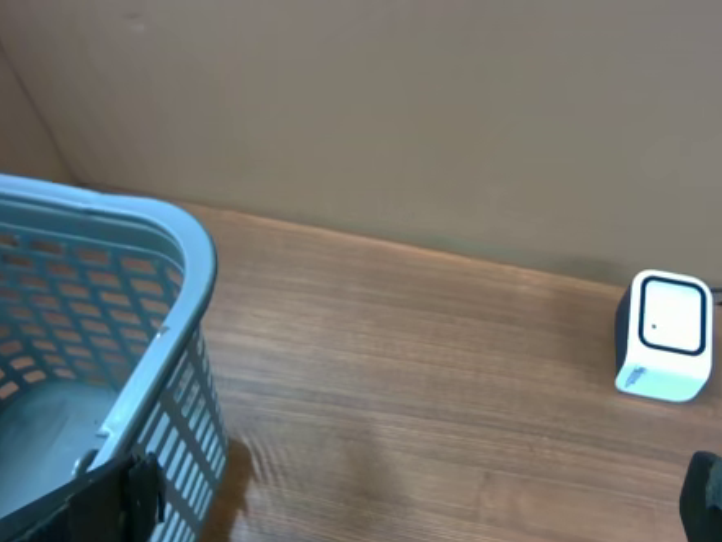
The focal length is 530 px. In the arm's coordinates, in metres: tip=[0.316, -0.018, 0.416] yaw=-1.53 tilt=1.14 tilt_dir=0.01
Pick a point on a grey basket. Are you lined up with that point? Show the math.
Grey basket: at (56, 275)
Going straight down, the gripper lands: below the image
Error right in the image ≈ -0.266 m
Error up in the image ≈ 0.231 m
Image right, in the arm's axes = (cos(yaw), sin(yaw)) = (cos(-1.53), sin(-1.53)) = (0.041, -0.999)
Image up, in the arm's axes = (-sin(yaw), cos(yaw)) = (0.999, 0.041)
Move = error right × image right + error up × image up = -0.266 × (0.041, -0.999) + 0.231 × (0.999, 0.041) = (0.220, 0.275) m
Goal = tip + move = (0.316, -0.018) + (0.220, 0.275) = (0.536, 0.257) m
Distance to move = √(0.220² + 0.275²) = 0.352 m
Lined up (within 0.02 m)? 0.352 ≥ 0.02, so no
